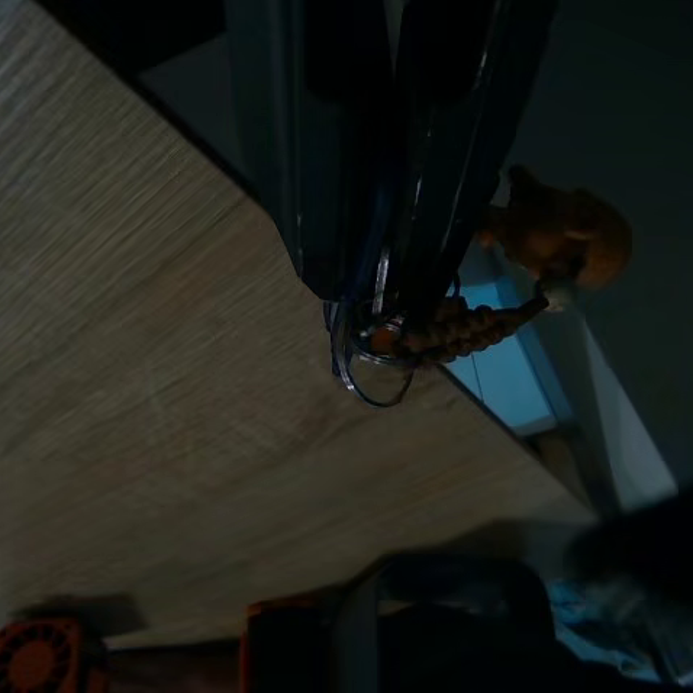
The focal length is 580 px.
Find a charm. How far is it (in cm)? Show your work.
Location: (561, 237)
Edges: (508, 203), (622, 269)
Size in the image = √((622 - 508)² + (269 - 203)²) = 132 px
Actual size ≈ 2.2 cm
Depth = focal length × actual size / size in the image = 580 × 2.2 / 132 = 9.7 cm
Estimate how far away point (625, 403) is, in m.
0.332
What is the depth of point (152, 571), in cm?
37.1
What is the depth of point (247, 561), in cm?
37.6
